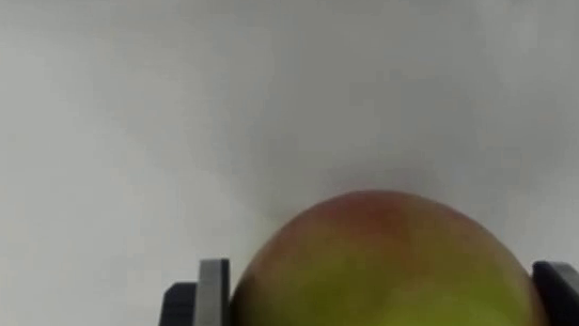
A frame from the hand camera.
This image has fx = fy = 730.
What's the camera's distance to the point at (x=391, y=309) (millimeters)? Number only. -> 136
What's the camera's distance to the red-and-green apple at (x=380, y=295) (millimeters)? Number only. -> 138
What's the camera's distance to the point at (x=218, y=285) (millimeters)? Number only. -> 149
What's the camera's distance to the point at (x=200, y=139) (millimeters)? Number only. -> 184
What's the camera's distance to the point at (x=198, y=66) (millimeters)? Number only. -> 180
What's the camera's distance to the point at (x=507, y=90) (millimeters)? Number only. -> 188
